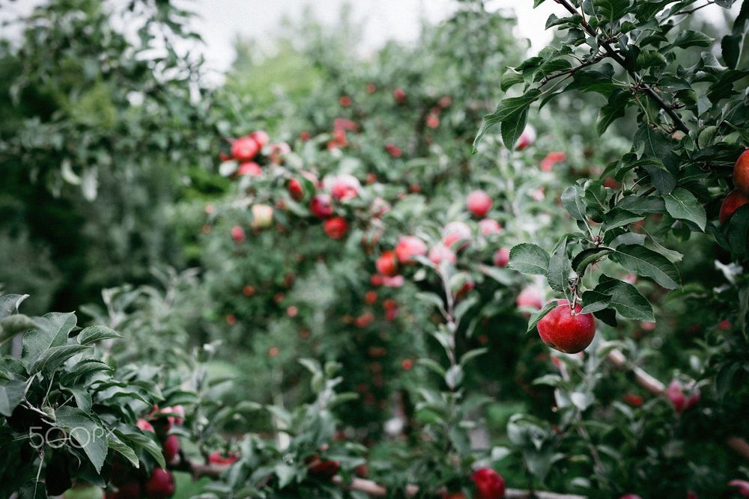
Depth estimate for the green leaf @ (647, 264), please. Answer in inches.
The estimated depth of the green leaf @ (647, 264) from the camera is 24.4 inches.
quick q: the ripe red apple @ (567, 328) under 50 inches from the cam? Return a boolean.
true
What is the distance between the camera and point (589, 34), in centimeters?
The camera sees point (589, 34) at a depth of 65.9 centimeters.
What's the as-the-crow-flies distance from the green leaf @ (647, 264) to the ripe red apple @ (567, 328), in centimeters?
As the crow flies, the green leaf @ (647, 264) to the ripe red apple @ (567, 328) is 12.4 centimeters.
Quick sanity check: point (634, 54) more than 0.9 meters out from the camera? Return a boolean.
false
